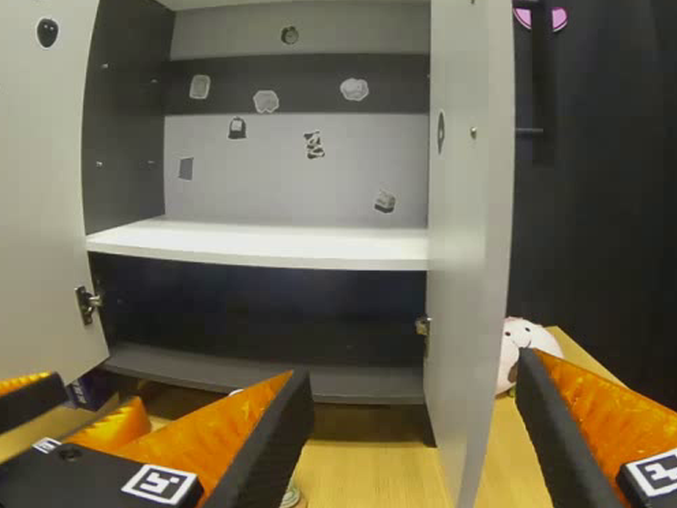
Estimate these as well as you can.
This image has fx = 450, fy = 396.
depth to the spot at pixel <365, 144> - 33.0in
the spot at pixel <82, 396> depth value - 24.6in
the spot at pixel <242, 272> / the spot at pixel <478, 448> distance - 26.6in
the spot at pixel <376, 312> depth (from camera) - 35.8in
